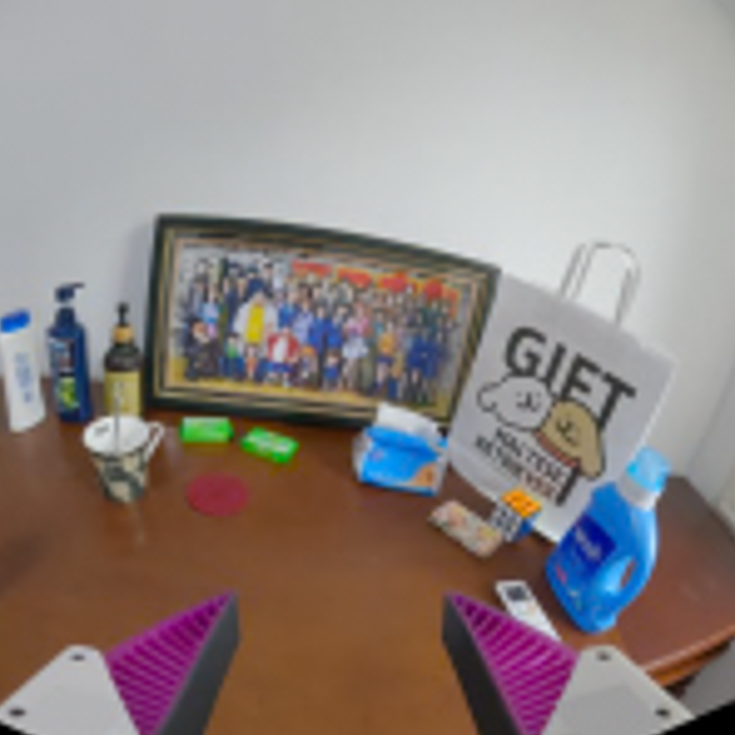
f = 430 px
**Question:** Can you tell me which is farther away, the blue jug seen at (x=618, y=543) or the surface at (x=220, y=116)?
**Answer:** surface at (x=220, y=116)

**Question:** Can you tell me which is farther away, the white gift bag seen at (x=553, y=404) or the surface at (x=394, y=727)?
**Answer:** white gift bag seen at (x=553, y=404)

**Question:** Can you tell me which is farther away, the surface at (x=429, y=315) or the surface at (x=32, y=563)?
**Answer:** surface at (x=429, y=315)

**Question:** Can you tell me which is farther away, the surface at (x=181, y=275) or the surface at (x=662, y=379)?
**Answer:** surface at (x=181, y=275)

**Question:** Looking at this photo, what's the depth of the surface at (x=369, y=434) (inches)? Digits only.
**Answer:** 26.0

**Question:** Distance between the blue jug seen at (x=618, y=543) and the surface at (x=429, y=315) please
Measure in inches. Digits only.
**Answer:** 20.1

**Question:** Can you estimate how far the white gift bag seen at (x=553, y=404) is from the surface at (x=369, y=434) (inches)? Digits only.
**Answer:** 11.3

